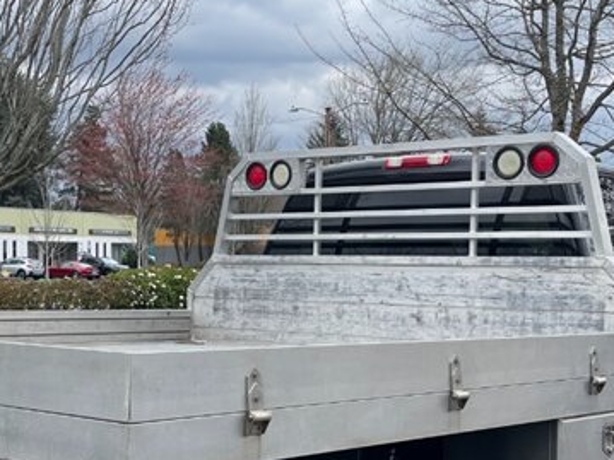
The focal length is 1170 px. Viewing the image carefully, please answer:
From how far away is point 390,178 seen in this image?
20.6 feet

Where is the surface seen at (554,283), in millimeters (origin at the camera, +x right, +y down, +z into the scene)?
(1143, 249, 5476)

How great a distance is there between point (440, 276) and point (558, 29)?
9576 millimetres

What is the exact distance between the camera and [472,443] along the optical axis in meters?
4.50

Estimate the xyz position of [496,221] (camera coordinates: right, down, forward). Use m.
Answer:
(0.94, -0.04, 5.89)

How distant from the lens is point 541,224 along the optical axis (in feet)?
19.0

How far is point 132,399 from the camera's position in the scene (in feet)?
9.20

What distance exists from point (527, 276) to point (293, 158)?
160 cm

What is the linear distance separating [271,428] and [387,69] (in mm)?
14681

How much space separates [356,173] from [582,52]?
365 inches

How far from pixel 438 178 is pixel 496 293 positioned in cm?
78

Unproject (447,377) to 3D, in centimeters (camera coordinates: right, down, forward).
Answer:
(45, 48, 380)

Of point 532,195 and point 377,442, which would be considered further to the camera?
point 532,195

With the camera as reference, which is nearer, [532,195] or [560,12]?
[532,195]

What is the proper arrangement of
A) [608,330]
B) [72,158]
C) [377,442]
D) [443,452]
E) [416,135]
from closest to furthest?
[377,442]
[443,452]
[608,330]
[416,135]
[72,158]

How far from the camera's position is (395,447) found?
416 cm

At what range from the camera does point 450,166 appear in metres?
6.07

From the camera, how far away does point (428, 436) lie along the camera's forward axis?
12.3ft

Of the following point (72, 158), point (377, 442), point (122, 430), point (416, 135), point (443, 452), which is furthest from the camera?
point (72, 158)

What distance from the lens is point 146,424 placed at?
2.84 meters

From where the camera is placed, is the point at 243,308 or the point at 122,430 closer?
the point at 122,430

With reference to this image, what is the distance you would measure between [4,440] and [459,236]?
315cm

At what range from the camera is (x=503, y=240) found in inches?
227
